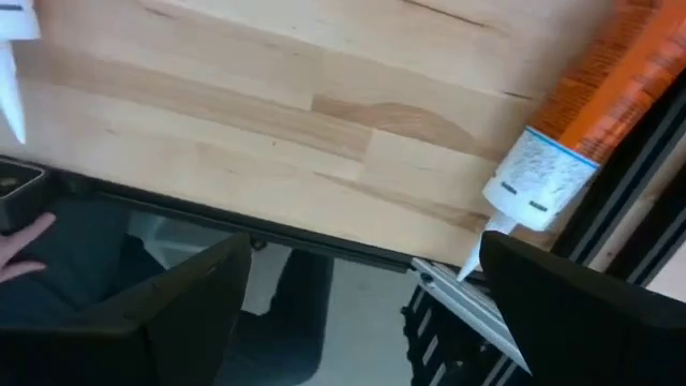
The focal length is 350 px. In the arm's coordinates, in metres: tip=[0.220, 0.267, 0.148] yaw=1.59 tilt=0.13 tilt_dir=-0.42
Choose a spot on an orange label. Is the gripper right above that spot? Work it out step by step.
Orange label: at (606, 94)
Spot straight below the gripper: (368, 114)
Offset right in the image: about 0.139 m
Offset up in the image: about 0.023 m
Image right, in the arm's axes = (cos(yaw), sin(yaw)) = (cos(1.59), sin(1.59)) = (-0.019, 1.000)
Image up, in the arm's axes = (-sin(yaw), cos(yaw)) = (-1.000, -0.019)
Move = offset right * image right + offset up * image up = 0.139 * (-0.019, 1.000) + 0.023 * (-1.000, -0.019) = (-0.026, 0.139) m
New position = tip + move = (0.220, 0.267) + (-0.026, 0.139) = (0.194, 0.406) m
Length of the move = sqrt((-0.026)^2 + 0.139^2) = 0.141 m
Lined up (within 0.02 m)? 0.141 >= 0.02, so no
